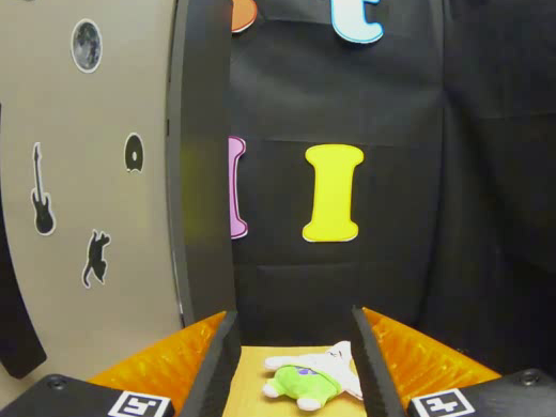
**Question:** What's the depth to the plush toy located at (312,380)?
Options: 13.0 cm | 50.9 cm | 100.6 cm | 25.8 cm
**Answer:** 50.9 cm

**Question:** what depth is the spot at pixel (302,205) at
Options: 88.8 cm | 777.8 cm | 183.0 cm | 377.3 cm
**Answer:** 88.8 cm

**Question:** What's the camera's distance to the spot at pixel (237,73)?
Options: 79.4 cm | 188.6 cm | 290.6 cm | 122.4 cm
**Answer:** 79.4 cm

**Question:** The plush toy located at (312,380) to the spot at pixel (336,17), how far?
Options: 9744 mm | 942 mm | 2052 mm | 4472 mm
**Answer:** 942 mm

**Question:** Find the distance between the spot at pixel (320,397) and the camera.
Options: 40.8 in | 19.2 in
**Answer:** 19.2 in

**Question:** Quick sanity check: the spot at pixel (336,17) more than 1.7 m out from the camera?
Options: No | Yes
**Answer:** No

